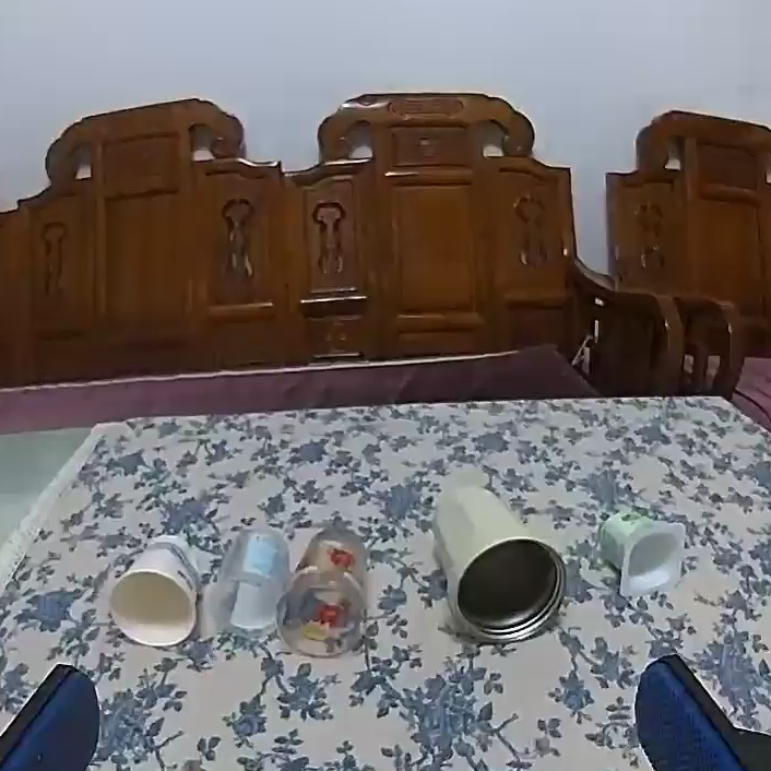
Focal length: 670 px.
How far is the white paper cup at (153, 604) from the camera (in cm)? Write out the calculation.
Actual size ≈ 8.8 cm
Edges: (151, 646), (157, 539)
Size in the image = sqrt((157 - 151)^2 + (646 - 539)^2) = 107 px
Depth = focal length * actual size / size in the image = 670 * 8.8 / 107 = 55.1 cm
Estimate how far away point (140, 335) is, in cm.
156.5
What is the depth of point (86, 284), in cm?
153.8
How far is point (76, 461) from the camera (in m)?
0.845
